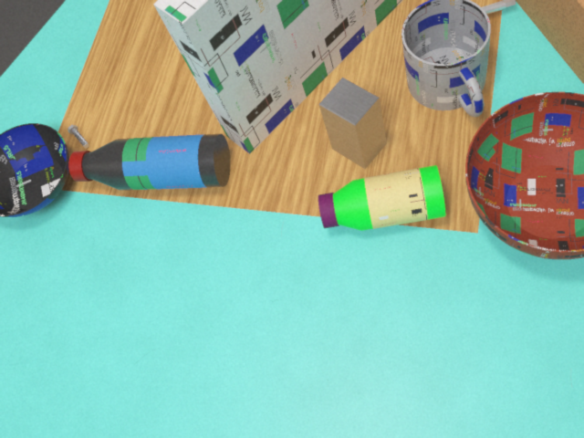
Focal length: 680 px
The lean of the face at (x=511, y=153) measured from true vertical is 46 degrees.
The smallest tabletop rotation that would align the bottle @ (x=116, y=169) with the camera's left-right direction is 4 degrees.
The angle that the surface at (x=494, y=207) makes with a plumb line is 49 degrees.
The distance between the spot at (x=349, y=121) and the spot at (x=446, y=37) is 6 inches.
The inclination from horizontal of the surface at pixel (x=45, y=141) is 53 degrees.
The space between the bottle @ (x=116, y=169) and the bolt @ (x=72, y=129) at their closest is 1 inch.
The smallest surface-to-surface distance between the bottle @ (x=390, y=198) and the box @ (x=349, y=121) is 1 inch.
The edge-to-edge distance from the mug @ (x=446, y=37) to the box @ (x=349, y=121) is 2 inches.
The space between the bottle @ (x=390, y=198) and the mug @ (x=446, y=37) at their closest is 2 inches.
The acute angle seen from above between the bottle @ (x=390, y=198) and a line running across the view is 5 degrees.
